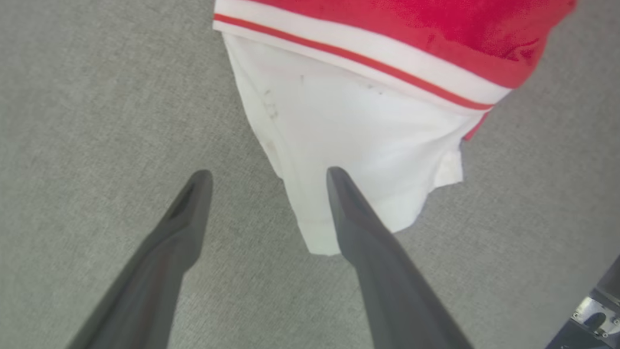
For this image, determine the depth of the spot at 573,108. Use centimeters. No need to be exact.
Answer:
17 cm
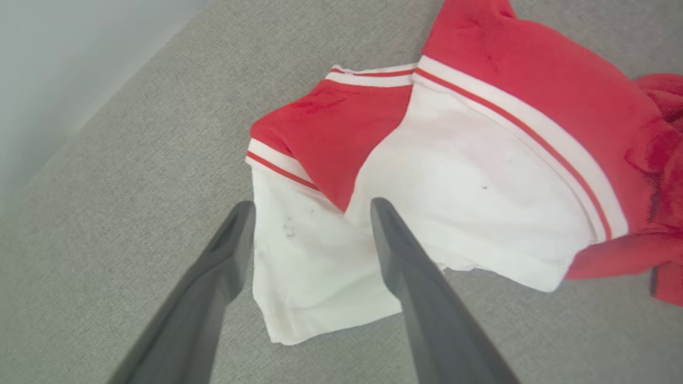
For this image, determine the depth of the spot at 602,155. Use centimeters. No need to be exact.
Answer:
17 cm
